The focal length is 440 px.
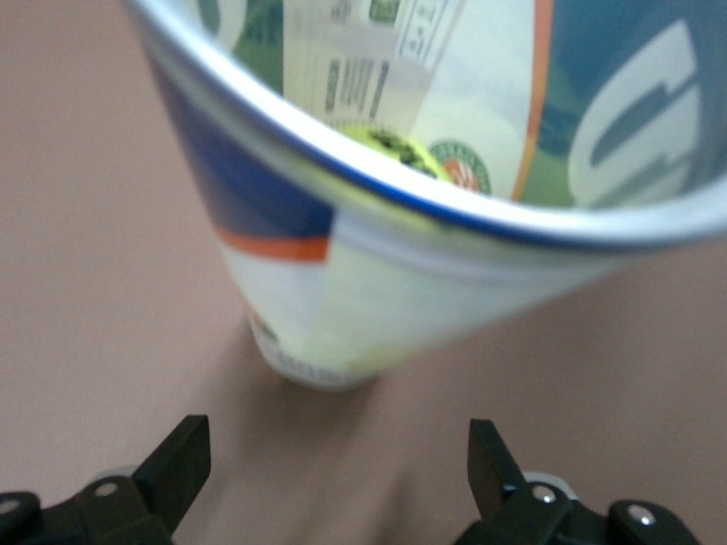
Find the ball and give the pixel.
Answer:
(392,153)

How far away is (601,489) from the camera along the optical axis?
0.760 feet

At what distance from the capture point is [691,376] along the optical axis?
26.1cm

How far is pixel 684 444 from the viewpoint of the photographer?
248 millimetres

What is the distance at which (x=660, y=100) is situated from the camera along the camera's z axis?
0.080 meters

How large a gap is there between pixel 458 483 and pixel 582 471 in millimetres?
70

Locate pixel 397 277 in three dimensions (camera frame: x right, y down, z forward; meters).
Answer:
(0.004, 0.000, 0.066)

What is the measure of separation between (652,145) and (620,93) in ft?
0.048

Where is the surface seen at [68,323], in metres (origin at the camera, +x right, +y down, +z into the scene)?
(-0.144, 0.022, 0.210)

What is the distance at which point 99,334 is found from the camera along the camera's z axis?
0.211 metres

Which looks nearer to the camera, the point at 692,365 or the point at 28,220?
the point at 28,220

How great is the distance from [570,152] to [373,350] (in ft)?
0.210

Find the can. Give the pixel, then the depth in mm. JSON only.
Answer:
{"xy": [341, 307], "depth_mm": 81}

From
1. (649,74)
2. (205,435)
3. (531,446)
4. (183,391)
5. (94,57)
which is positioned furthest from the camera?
(94,57)

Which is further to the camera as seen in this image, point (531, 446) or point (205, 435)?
point (531, 446)

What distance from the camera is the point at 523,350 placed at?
9.72 inches

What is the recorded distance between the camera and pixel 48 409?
0.199 meters

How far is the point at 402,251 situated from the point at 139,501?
0.088 meters

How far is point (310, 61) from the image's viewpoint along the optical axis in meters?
0.104
